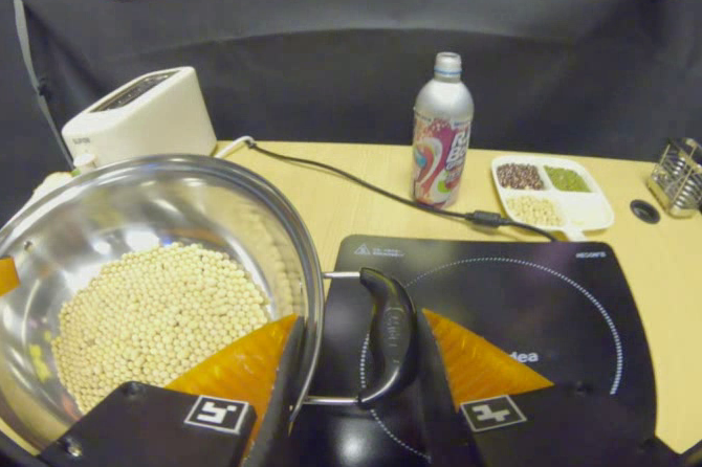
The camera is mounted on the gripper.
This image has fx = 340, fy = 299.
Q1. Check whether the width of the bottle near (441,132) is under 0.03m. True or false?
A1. false

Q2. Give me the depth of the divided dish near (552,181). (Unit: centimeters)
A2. 41.5

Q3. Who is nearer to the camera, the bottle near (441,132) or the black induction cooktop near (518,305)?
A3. black induction cooktop

